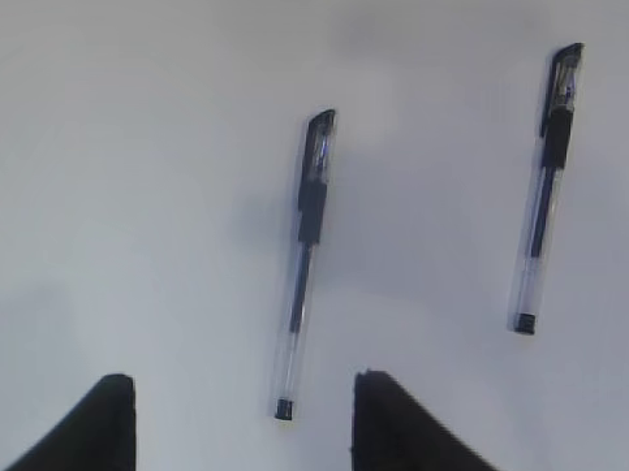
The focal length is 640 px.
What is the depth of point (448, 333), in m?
0.303
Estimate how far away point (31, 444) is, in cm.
29.1
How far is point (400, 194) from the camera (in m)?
0.317
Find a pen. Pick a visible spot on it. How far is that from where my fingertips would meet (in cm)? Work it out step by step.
Where the fingertips would meet: pixel (244, 417), depth ~ 12.0 cm
Pen: pixel (560, 102), depth ~ 32.1 cm
Ahead = object depth - fingertip depth = 32.1 - 12.0 = 20.1 cm
Right of the fingertips ~ 16.1 cm
Down from the fingertips ~ -10.5 cm
Distance = sqrt(ahead**2 + right**2 + down**2) = sqrt(20.1**2 + 16.1**2 + (-10.5)**2) = 27.8 cm
